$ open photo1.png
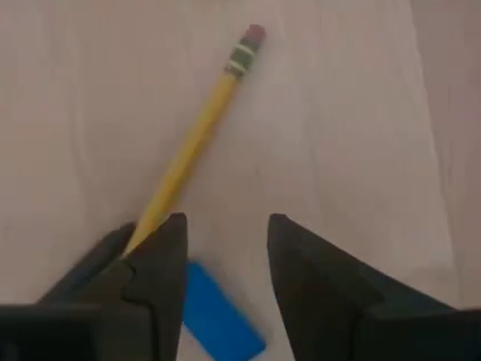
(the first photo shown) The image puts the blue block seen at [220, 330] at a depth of 5.8 inches.
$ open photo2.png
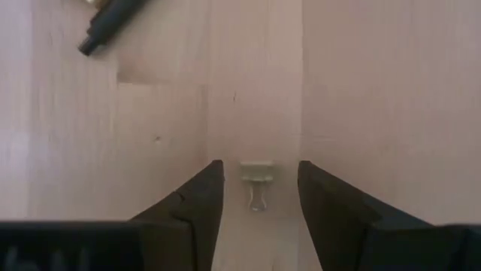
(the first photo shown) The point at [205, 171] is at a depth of 5.8 inches.
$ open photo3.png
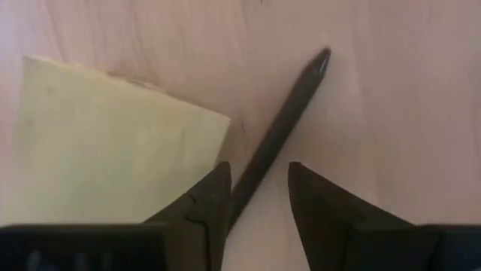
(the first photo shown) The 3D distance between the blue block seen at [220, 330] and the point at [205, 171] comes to 2.5 inches.
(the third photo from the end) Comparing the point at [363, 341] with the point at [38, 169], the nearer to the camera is the point at [363, 341].
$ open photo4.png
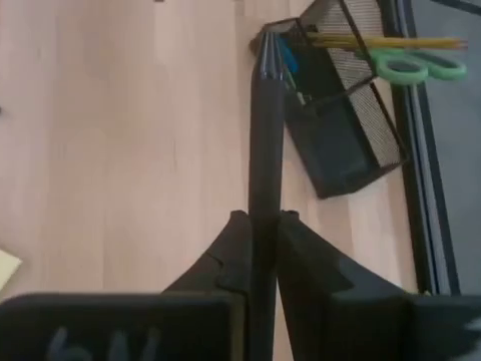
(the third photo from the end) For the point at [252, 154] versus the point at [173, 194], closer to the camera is the point at [173, 194].
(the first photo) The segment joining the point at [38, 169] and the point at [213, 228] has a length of 3.0 inches.
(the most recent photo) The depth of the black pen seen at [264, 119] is 3.6 inches.
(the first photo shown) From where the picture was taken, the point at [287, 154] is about 5.9 inches away.
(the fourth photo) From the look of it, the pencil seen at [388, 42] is 13.2 inches from the camera.
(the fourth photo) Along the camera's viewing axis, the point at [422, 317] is 1.4 inches out.
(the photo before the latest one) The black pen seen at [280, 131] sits 4.5 inches from the camera.
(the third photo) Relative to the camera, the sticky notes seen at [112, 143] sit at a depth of 4.0 inches.
